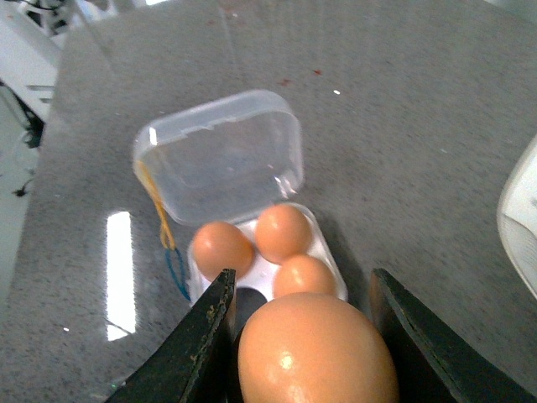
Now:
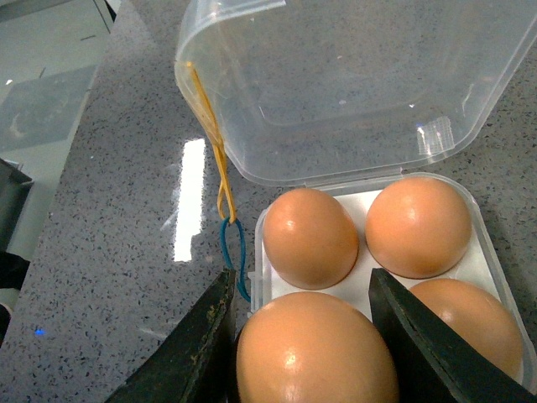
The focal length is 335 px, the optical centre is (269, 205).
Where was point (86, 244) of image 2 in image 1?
[52, 299]
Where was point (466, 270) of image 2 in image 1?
[312, 252]
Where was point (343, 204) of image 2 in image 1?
[240, 228]
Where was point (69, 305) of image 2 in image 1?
[45, 348]
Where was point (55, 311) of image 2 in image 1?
[33, 356]
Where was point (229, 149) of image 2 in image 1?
[165, 205]
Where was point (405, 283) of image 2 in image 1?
[282, 267]
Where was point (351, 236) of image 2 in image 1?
[247, 246]
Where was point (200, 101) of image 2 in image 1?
[147, 179]
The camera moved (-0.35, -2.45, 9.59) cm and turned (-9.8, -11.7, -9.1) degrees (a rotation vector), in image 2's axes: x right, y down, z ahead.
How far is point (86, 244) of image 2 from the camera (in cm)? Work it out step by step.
Match in image 1: (52, 299)
Lens distortion: small
Without the rotation = (52, 299) rotated by (9.8, 11.7, 9.1) degrees = (136, 207)
Disparity in x = 136 − 86 = 50 px
Pixels from centre = 136 − 269 = -133 px
Depth = (focal length × move right − pixels from centre × move ahead) ÷ disparity = (335 × (-0.35) − (-133) × 9.59) ÷ 50 = (-117.25 − (-1275.47)) ÷ 50 = 1158.22 ÷ 50 = 23.2 cm
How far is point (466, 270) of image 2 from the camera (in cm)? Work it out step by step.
Match in image 1: (312, 252)
Lens distortion: small
Without the rotation = (312, 252) rotated by (9.8, 11.7, 9.1) degrees = (380, 207)
Disparity in x = 380 − 466 = -86 px
Pixels from centre = 380 − 269 = 111 px
Depth = (focal length × move right − pixels from centre × move ahead) ÷ disparity = (335 × (-0.35) − 111 × 9.59) ÷ (-86) = (-117.25 − 1064.49) ÷ (-86) = -1181.74 ÷ (-86) = 13.7 cm
